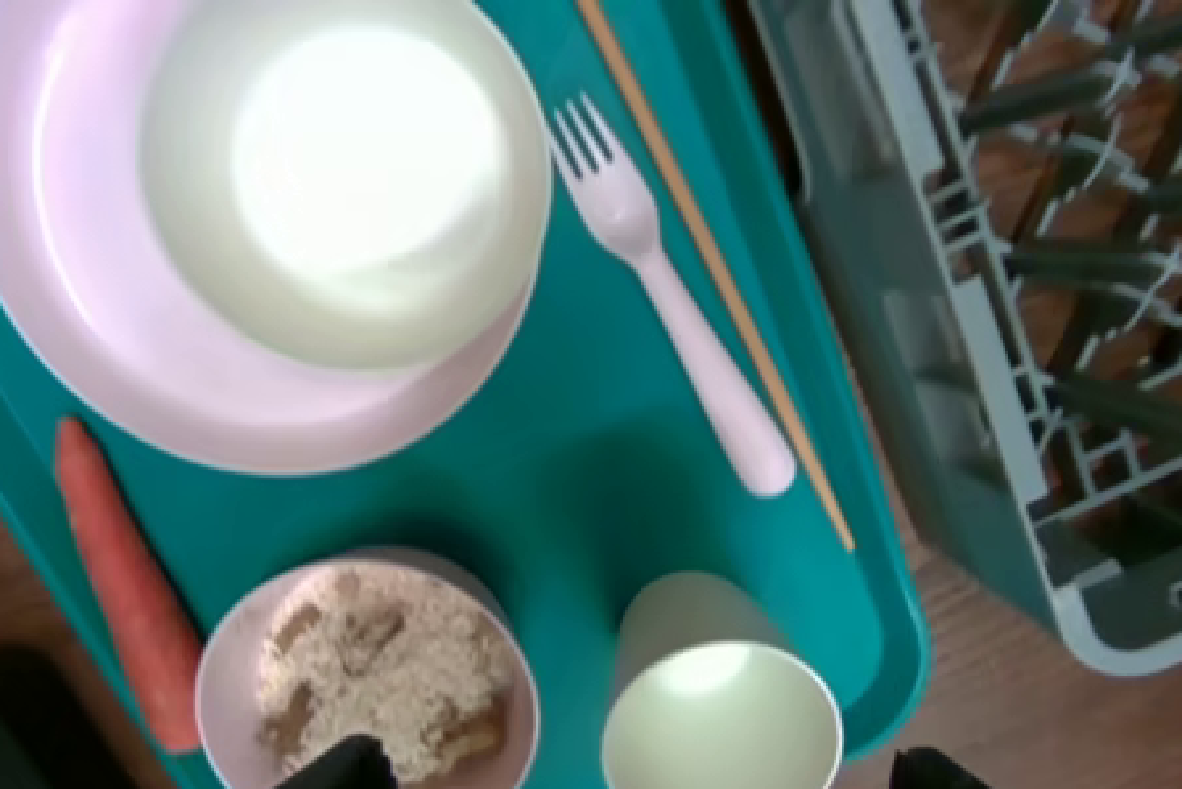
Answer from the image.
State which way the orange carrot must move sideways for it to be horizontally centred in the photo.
Right
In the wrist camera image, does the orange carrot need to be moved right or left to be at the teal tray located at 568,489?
Right
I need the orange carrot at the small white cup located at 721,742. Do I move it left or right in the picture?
Right
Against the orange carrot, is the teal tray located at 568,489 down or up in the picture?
Up
